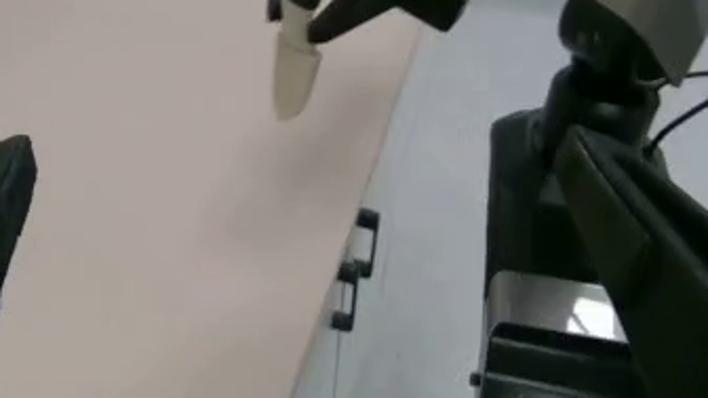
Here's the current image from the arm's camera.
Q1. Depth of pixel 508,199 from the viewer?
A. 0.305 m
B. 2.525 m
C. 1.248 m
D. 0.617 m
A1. D

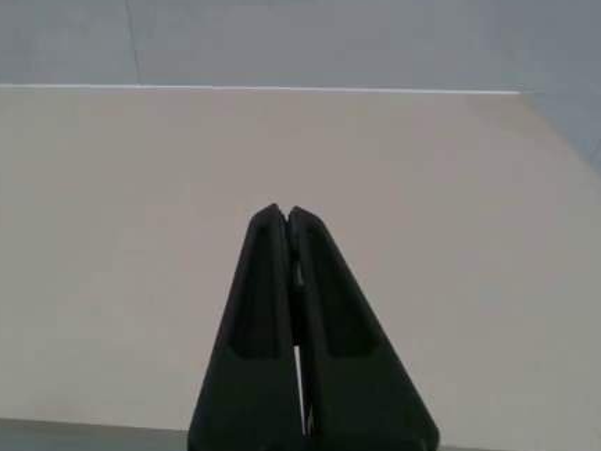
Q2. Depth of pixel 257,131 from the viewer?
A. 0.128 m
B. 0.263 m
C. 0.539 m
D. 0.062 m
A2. C

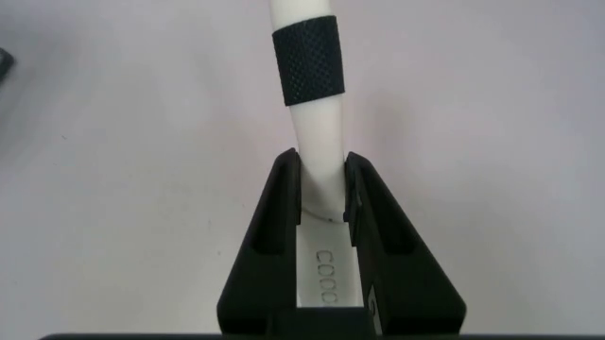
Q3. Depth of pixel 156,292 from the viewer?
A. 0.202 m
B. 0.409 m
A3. A

